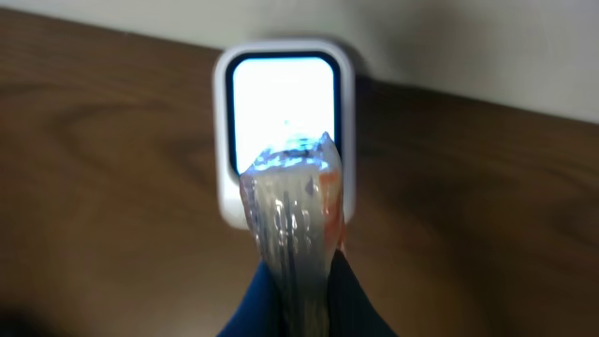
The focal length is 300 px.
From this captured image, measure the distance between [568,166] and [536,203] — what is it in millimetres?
49

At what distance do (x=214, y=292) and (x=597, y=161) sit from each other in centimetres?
35.6

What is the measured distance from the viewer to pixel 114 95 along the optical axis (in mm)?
282

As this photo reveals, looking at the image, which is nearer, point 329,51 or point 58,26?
point 329,51

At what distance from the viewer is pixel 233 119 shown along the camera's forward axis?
19.7 centimetres

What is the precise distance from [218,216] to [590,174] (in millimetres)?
331

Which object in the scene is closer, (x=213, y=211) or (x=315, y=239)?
(x=315, y=239)

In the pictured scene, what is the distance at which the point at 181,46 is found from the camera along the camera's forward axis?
29.3 cm

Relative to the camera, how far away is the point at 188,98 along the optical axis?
0.28 metres

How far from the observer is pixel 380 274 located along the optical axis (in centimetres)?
24.9

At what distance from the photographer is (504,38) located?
259 mm

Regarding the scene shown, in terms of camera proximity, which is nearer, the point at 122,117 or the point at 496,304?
the point at 496,304

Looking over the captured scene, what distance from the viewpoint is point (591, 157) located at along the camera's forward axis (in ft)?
0.90

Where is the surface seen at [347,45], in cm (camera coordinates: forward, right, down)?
(27.9, 4.7, -11.2)

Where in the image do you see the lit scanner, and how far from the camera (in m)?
[283,89], 0.195 m

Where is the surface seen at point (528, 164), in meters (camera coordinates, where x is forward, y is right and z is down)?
(0.270, 0.208, -0.003)

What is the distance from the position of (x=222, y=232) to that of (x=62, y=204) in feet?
0.47

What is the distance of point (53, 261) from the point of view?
25.0cm
